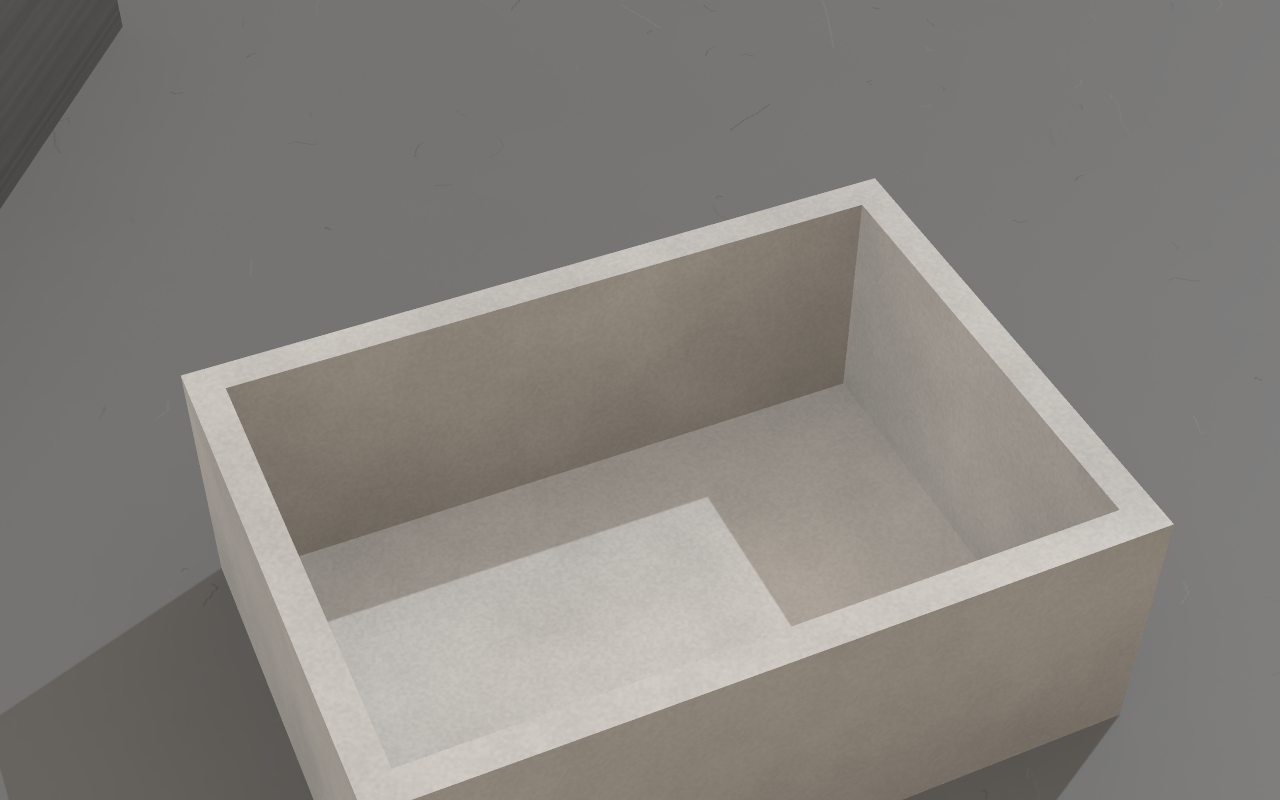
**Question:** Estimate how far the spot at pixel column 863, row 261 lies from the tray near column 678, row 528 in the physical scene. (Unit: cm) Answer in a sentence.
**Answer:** The vector from the tray near column 678, row 528 to the spot at pixel column 863, row 261 has a length of 5.6 centimetres.

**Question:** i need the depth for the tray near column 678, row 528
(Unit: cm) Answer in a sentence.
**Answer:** The distance from the camera to the tray near column 678, row 528 is 34.5 centimetres.

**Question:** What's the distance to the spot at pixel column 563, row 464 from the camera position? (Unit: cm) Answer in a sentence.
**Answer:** The spot at pixel column 563, row 464 lies at roughly 35.3 centimetres from the camera.

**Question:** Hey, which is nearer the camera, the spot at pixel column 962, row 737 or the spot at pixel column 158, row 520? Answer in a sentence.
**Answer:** Comparing the spot at pixel column 962, row 737 and the spot at pixel column 158, row 520, the smaller distance from the camera belongs to the spot at pixel column 962, row 737.

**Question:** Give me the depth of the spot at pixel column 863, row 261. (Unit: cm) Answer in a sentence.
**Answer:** From the viewpoint of this photo, the spot at pixel column 863, row 261 is 34.8 centimetres away.

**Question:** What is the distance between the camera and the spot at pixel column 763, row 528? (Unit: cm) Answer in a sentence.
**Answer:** In this image, the depth of the spot at pixel column 763, row 528 is roughly 34.5 centimetres.

